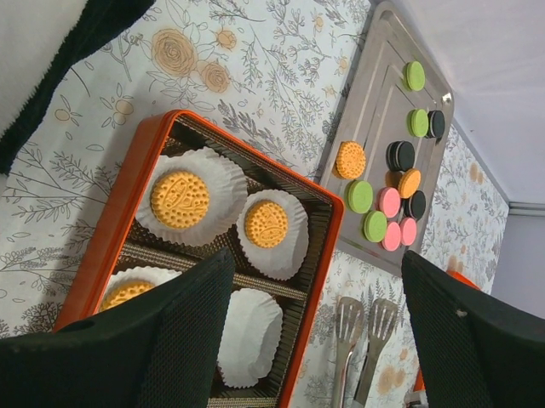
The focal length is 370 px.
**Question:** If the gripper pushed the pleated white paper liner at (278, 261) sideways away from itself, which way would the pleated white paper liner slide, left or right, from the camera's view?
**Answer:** left

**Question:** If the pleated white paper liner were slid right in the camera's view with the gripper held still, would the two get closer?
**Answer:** yes

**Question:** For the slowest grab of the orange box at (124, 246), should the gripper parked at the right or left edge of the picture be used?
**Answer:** right

